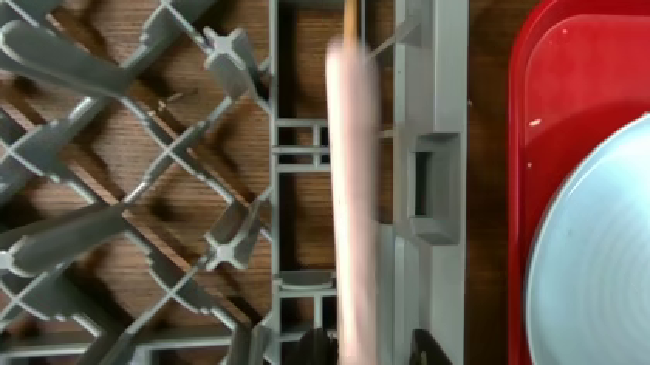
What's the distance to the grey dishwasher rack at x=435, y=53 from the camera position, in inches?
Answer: roughly 4.9 in
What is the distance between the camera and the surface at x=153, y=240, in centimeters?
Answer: roughly 21.9 cm
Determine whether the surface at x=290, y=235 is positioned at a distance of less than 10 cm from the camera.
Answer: no
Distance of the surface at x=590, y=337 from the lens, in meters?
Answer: roughly 0.238 m
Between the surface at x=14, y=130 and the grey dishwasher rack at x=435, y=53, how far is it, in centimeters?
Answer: roughly 16.9 cm
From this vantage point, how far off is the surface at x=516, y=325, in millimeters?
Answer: roughly 229 mm
